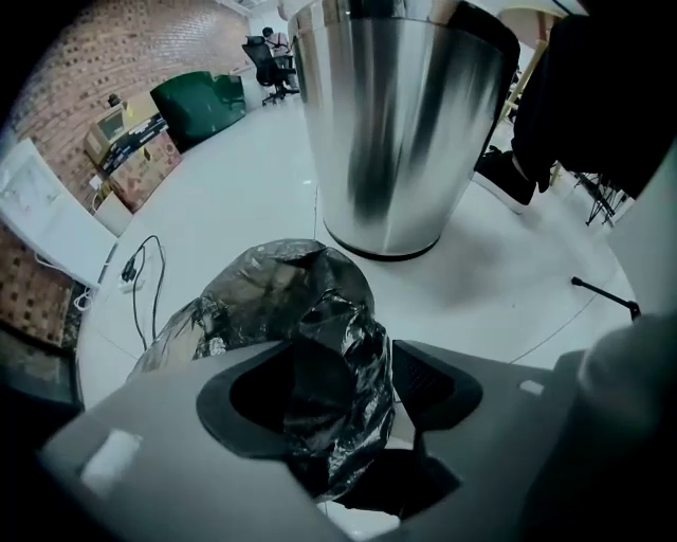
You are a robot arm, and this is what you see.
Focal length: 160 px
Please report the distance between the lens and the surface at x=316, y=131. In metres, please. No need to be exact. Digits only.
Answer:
0.16
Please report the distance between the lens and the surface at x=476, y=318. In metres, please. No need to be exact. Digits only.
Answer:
0.21
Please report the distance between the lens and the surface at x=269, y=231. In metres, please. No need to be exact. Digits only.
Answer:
0.32
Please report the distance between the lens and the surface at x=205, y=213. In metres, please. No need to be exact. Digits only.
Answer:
0.39
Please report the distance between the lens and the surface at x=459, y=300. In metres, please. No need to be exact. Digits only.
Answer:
0.22
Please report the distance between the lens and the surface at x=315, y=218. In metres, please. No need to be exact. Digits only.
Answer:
0.33
